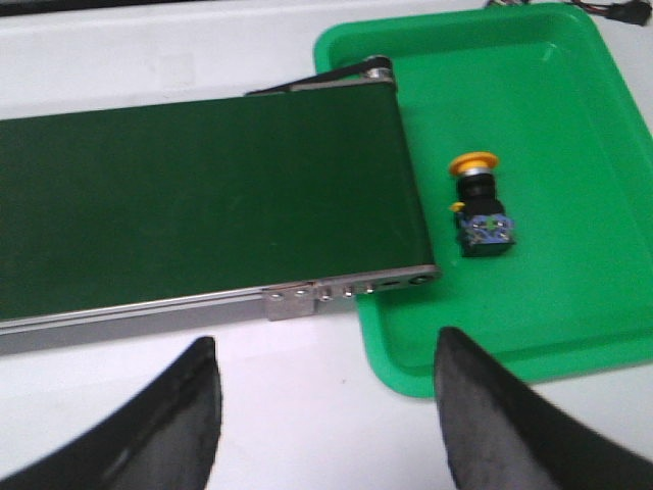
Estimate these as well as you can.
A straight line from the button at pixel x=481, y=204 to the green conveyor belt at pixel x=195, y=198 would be 20 centimetres long.
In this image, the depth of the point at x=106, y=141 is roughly 34 centimetres.
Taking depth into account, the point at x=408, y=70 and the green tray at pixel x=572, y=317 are 25 centimetres apart.
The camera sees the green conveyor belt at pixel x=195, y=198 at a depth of 33 centimetres.
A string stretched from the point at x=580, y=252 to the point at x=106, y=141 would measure 36 centimetres.
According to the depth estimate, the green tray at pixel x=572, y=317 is 37 centimetres from the camera.
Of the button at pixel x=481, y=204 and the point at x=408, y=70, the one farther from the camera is the point at x=408, y=70.
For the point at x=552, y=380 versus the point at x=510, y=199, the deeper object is the point at x=510, y=199.
